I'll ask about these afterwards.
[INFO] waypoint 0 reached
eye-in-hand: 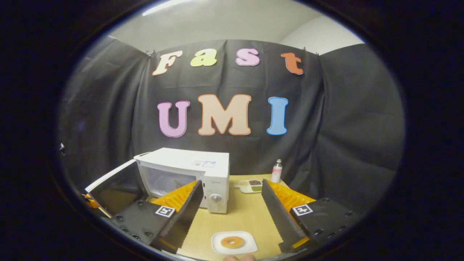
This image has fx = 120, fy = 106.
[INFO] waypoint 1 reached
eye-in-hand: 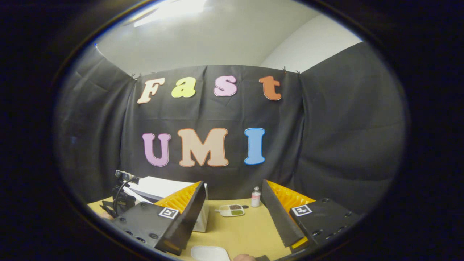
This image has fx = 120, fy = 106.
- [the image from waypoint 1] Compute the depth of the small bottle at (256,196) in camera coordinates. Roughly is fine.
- ~0.70 m
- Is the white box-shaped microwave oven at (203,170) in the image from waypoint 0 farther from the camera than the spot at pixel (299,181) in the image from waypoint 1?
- No
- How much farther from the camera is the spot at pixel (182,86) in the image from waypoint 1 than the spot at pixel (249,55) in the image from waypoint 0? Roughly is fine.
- 0.13 m
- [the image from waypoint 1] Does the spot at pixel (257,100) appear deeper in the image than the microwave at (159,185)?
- Yes
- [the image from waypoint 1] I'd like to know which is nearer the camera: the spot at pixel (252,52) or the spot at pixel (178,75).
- The spot at pixel (178,75)
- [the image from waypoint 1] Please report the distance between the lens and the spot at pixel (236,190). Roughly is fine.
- ~0.84 m
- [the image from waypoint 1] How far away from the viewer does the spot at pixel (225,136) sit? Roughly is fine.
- ~0.87 m
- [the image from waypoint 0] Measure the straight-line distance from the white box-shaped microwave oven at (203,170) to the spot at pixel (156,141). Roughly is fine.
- ~0.68 m
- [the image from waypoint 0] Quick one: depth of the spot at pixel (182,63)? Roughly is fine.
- ~0.76 m
